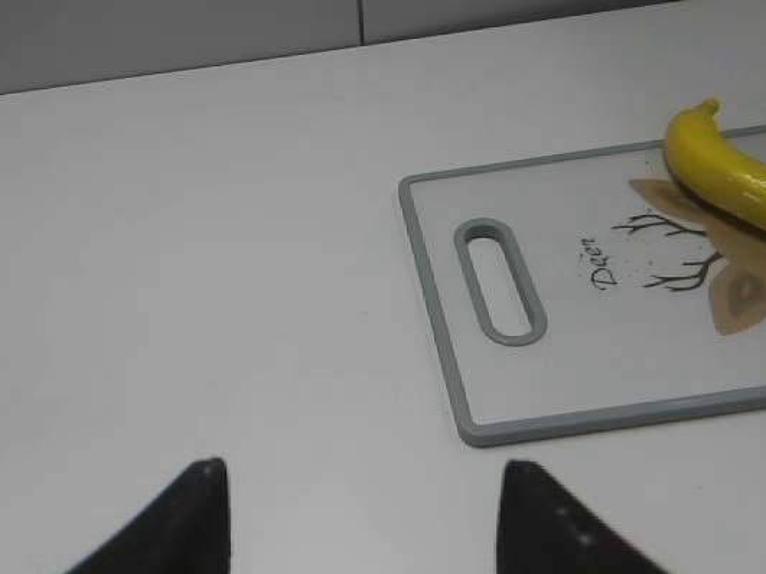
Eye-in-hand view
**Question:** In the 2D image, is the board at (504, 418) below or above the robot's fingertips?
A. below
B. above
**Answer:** B. above

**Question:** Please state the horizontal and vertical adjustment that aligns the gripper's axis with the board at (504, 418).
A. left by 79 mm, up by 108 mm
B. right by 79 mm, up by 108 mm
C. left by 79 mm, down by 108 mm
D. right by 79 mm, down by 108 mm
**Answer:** D. right by 79 mm, down by 108 mm

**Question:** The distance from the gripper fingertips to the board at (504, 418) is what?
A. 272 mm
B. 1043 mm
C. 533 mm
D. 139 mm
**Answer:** A. 272 mm

